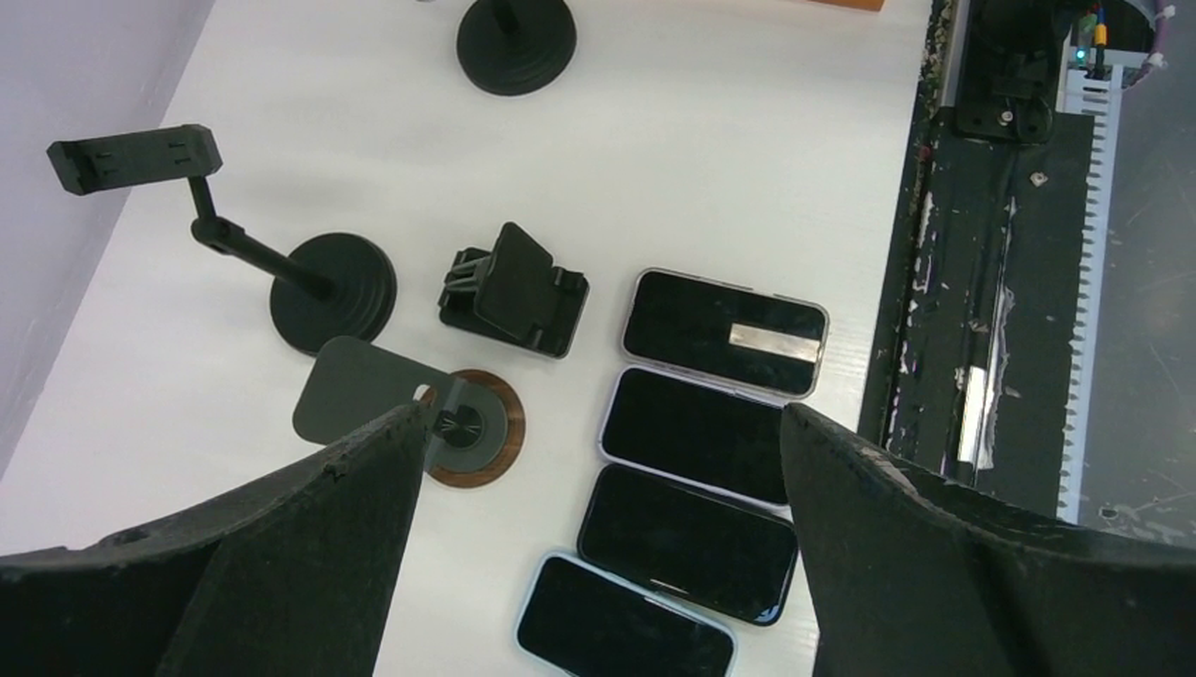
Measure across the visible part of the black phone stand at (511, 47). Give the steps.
Physical span ≈ 11.0 cm
Edges: (457, 47), (574, 47)
Span in the image = 574 - 457 = 117 px
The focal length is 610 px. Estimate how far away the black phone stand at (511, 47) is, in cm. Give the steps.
Distance = focal length * physical span / span in the image = 610 * 11.0 / 117 = 57.4 cm
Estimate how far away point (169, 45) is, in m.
0.61
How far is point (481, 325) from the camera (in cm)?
49.8
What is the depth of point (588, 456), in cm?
46.8
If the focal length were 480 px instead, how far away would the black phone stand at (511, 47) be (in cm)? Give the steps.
Distance = focal length * physical span / span in the image = 480 * 11.0 / 117 = 45.1 cm
